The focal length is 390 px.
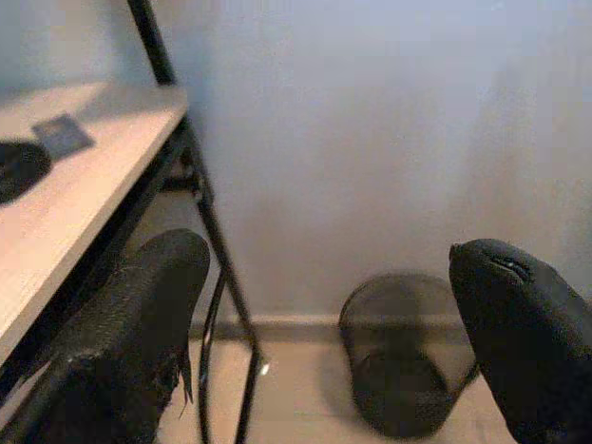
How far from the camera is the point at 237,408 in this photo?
84.4cm

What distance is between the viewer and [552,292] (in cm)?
6.8

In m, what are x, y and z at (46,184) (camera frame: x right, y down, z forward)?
(-0.233, -0.034, 0.358)

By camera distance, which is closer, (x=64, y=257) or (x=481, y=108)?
(x=64, y=257)

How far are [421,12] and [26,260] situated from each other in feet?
1.662

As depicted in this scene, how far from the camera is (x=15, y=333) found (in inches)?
10.10

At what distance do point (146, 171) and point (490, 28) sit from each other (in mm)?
469

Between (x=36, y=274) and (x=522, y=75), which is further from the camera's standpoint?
(x=522, y=75)

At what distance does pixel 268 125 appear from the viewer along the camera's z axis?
0.608 metres

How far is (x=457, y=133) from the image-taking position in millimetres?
589

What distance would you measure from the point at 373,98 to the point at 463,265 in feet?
1.700

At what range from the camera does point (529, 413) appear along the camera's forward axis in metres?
0.069

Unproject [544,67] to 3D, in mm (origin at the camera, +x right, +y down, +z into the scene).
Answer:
(333, -208, 515)

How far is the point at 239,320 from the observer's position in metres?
0.846

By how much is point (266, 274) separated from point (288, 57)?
0.469 m

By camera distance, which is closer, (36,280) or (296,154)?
(36,280)

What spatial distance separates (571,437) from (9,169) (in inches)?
16.59

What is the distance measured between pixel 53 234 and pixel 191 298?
0.277m

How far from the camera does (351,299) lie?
2.761 ft

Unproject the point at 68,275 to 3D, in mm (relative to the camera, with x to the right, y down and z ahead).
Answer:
(-192, 45, 325)

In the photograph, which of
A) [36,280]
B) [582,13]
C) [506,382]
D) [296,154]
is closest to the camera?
[506,382]

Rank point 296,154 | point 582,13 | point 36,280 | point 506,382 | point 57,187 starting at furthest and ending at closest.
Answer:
point 296,154 > point 582,13 > point 57,187 > point 36,280 > point 506,382

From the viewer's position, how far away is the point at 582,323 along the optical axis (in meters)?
0.062
